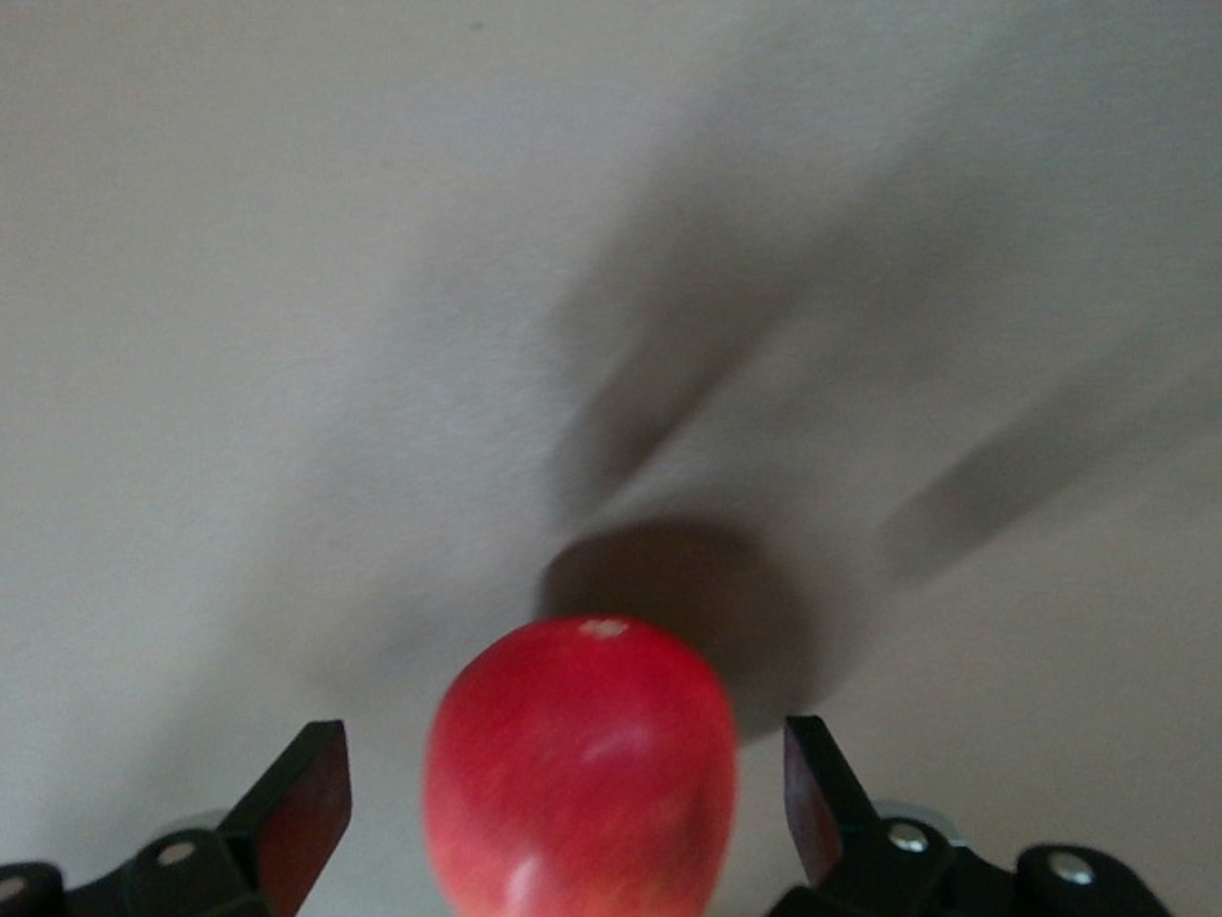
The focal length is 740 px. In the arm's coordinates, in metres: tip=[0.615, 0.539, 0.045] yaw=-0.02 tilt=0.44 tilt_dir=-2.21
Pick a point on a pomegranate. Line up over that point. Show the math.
Pomegranate: at (583, 767)
Going straight down, the gripper lands at: (567, 730)
Error right in the image ≈ 0.012 m
Error up in the image ≈ 0.019 m (measured parallel to the ground, though from here the point appears below the landing spot)
Image right, in the arm's axes = (cos(yaw), sin(yaw)) = (cos(-0.02), sin(-0.02)) = (1.000, -0.020)
Image up, in the arm's axes = (-sin(yaw), cos(yaw)) = (0.020, 1.000)
Move = error right × image right + error up × image up = 0.012 × (1.000, -0.020) + 0.019 × (0.020, 1.000) = (0.012, 0.019) m
New position = tip + move = (0.615, 0.539) + (0.012, 0.019) = (0.627, 0.558) m
Distance to move = √(0.012² + 0.019²) = 0.022 m
Lined up before the move (within 0.02 m)? 0.022 ≥ 0.02, so no
